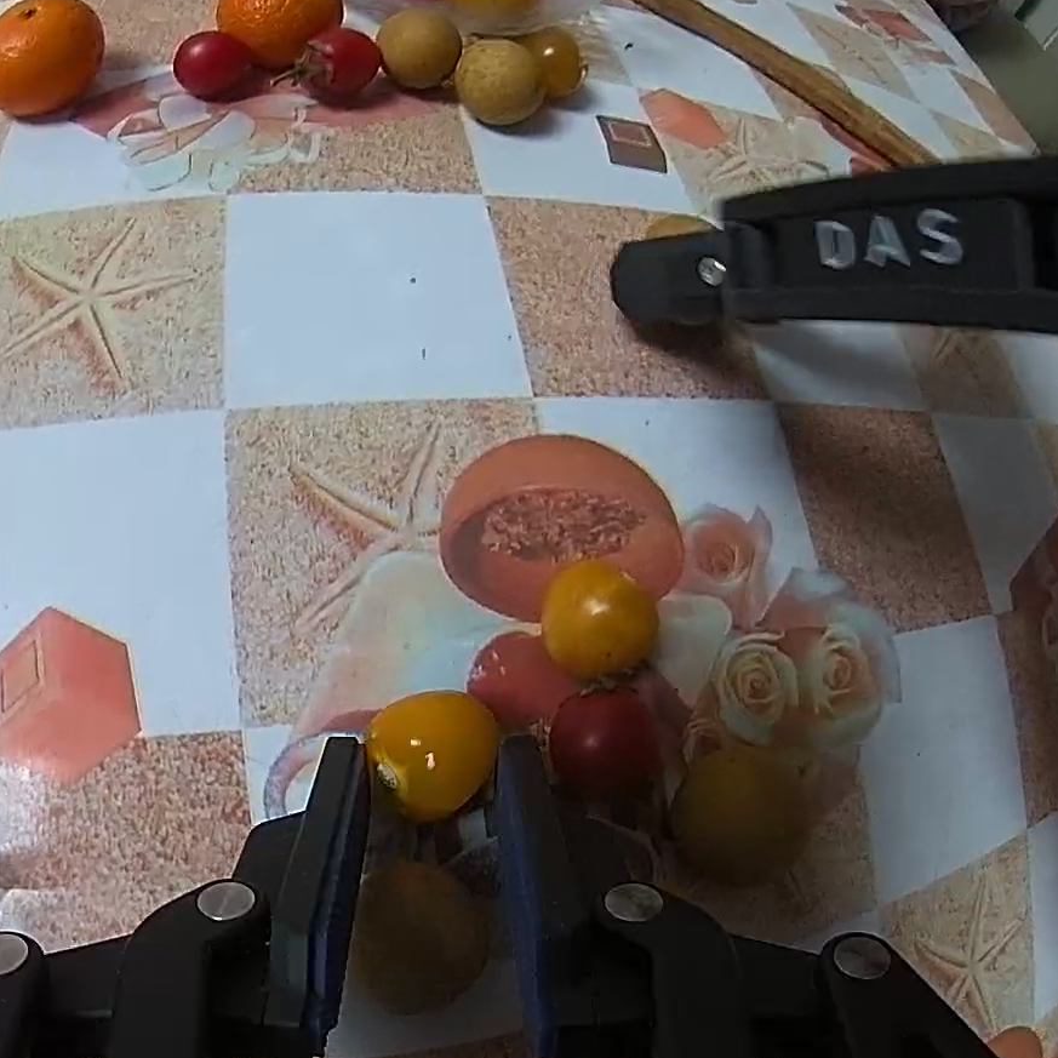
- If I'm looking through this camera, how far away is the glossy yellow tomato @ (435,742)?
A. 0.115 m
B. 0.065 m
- A.
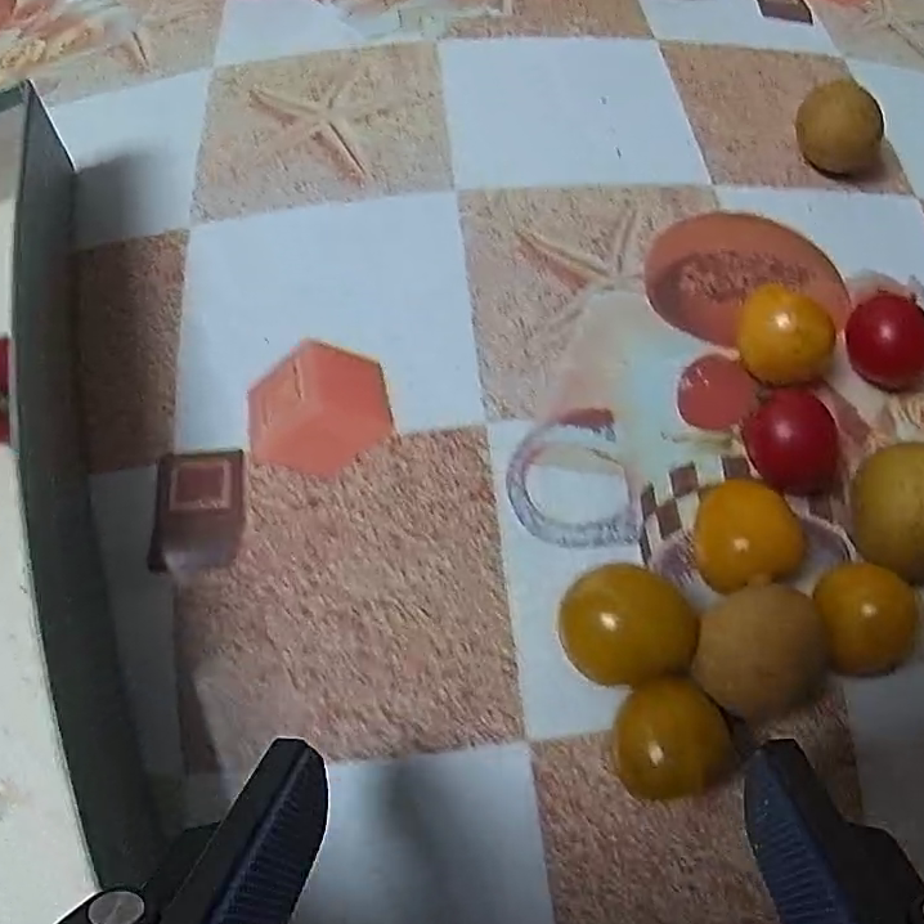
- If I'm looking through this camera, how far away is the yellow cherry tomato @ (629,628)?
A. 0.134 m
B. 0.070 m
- A.
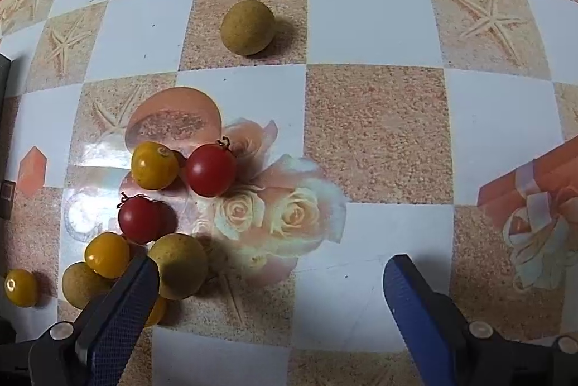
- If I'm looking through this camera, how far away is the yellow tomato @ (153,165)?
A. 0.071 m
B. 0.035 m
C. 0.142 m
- C.
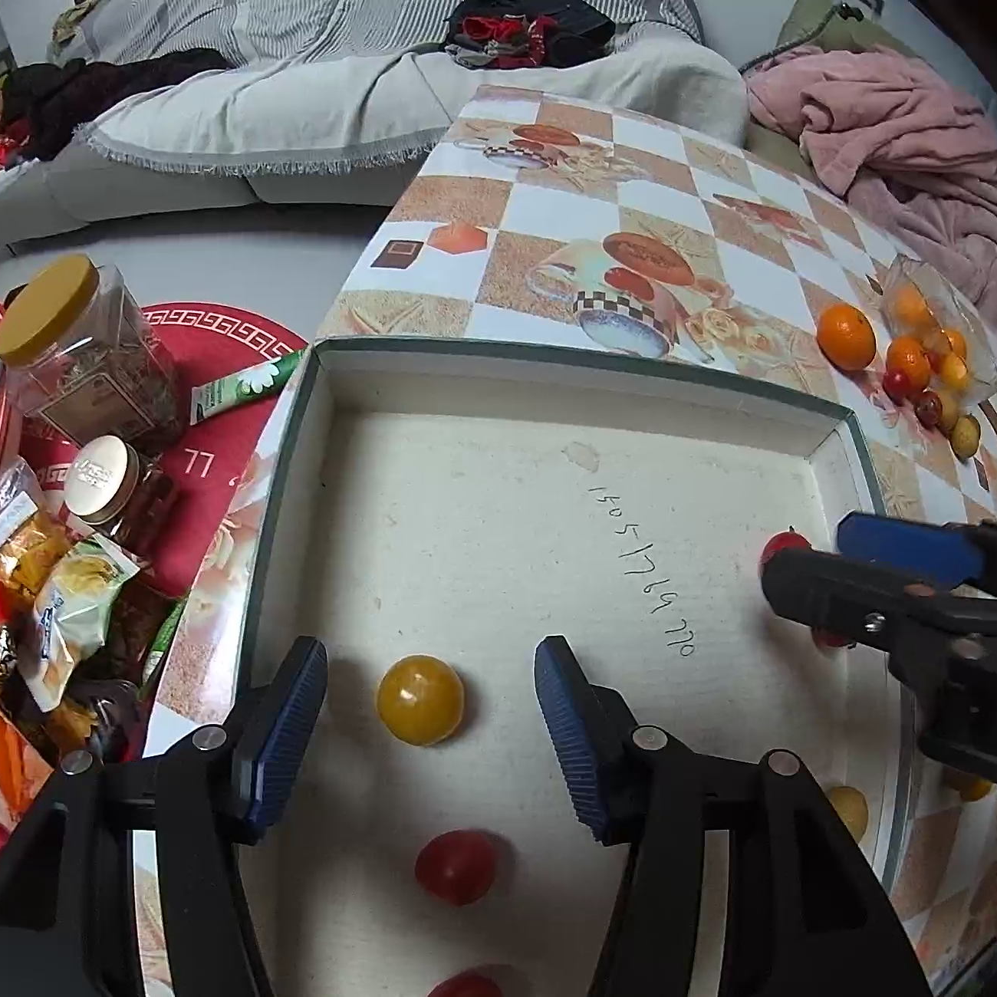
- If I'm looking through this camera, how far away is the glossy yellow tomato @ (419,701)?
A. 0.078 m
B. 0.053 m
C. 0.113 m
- C.
